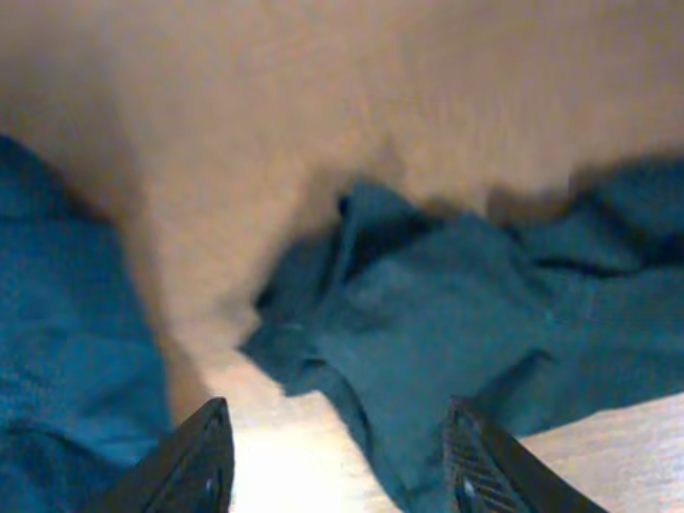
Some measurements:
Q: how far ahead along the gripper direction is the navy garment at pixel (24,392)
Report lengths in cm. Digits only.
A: 17.3
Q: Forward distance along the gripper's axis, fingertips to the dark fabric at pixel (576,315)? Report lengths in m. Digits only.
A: 0.154
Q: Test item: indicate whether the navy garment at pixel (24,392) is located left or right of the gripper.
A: left
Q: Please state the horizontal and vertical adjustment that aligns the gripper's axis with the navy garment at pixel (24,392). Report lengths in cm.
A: left: 22.0, down: 15.2
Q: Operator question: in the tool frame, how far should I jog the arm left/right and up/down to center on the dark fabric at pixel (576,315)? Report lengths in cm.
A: right: 13.6, down: 7.5
